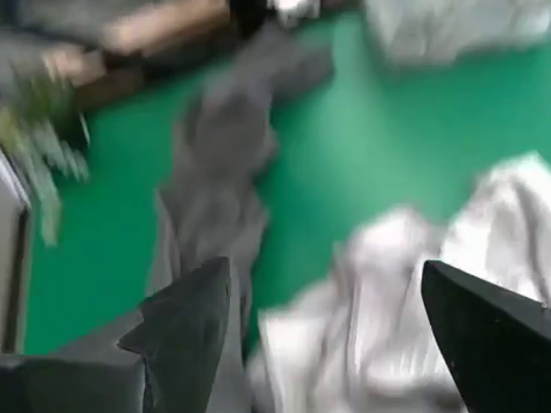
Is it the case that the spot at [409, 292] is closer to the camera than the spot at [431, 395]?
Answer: No
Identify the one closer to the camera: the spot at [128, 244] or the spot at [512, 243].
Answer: The spot at [512, 243] sits closer.
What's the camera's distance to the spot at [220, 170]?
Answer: Depth: 14.6 in.
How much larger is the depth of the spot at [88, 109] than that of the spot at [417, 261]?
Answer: The spot at [88, 109] sits 10.1 in further back.
